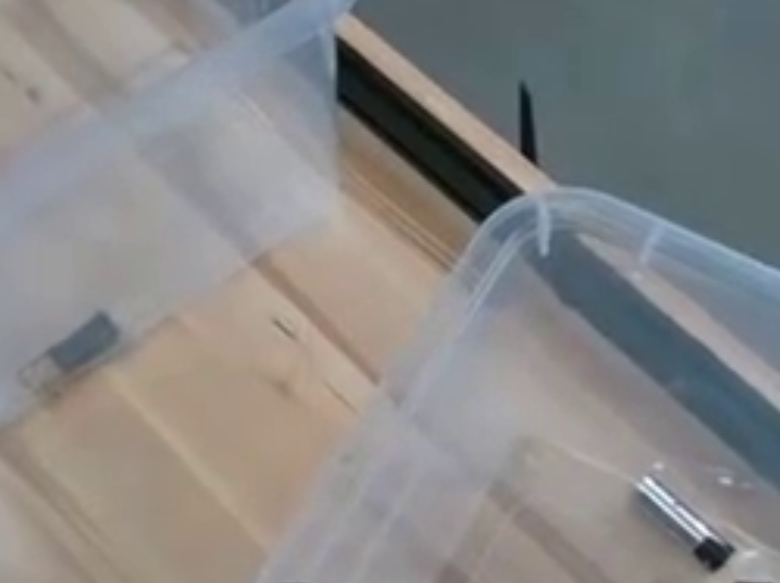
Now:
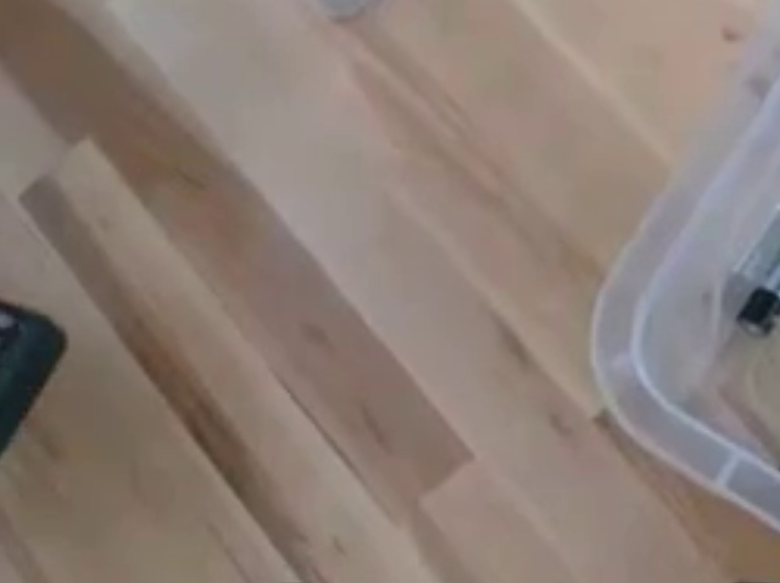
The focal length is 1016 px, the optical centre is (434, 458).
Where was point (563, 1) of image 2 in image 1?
[195, 425]
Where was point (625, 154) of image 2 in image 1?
[250, 568]
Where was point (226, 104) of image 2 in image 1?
out of view
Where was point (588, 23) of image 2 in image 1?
[217, 446]
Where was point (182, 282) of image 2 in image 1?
out of view
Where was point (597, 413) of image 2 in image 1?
out of view
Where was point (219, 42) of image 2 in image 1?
out of view
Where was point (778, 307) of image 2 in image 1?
out of view
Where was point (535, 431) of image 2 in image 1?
out of view
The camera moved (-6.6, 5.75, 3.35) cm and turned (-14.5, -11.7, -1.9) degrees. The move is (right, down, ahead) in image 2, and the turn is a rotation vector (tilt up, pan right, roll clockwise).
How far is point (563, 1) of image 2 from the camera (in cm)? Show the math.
In image 1: (195, 425)
Lens distortion: small
With the camera's turn undone = (195, 425) rotated by (14.5, 11.7, 1.9) degrees = (408, 159)
Disparity in y = 159 - 1 = 158 px
Pixels from centre = 159 - 458 = -299 px
Depth = (focal length * move down - pixels from centre * move ahead) / disparity = (1016 * 5.75 - (-299) * 3.35) / 158 = (5842 - (-1001.65)) / 158 = 6843.65 / 158 = 43.3 cm
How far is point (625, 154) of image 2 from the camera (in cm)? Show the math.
In image 1: (250, 568)
Lens distortion: small
With the camera's turn undone = (250, 568) rotated by (14.5, 11.7, 1.9) degrees = (461, 306)
Disparity in x = 461 - 625 = -164 px
Pixels from centre = 461 - 434 = 27 px
Depth = (focal length * move right - pixels from centre * move ahead) / disparity = (1016 * (-6.6) - 27 * 3.35) / (-164) = (-6705.6 - 90.45) / (-164) = -6796.05 / (-164) = 41.4 cm
